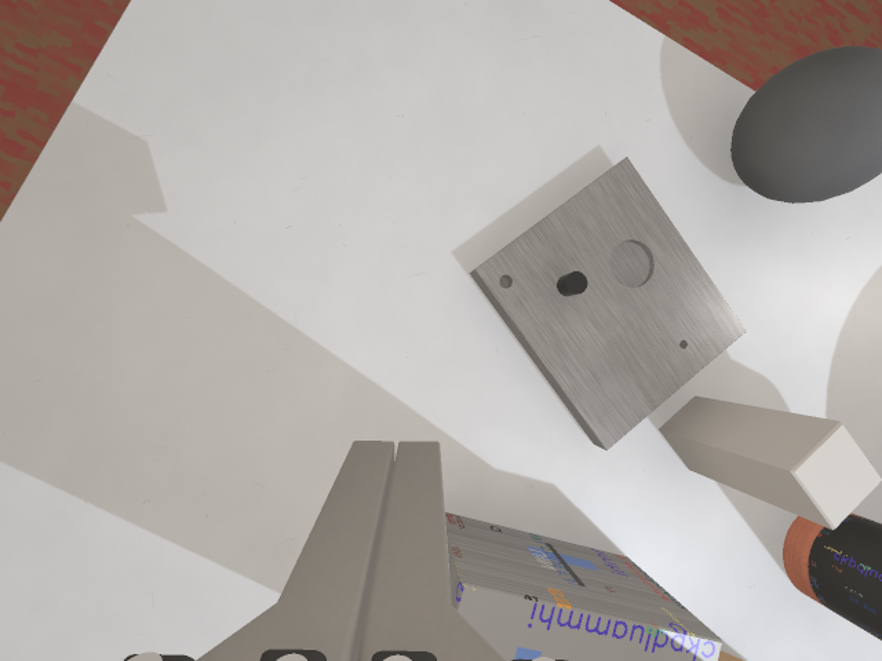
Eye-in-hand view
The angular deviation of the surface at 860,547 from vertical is 0°.
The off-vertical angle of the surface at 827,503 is 89°.
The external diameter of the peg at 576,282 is 0.5 inches.
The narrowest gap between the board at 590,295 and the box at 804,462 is 0.7 inches.
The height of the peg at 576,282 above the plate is 0.4 inches.
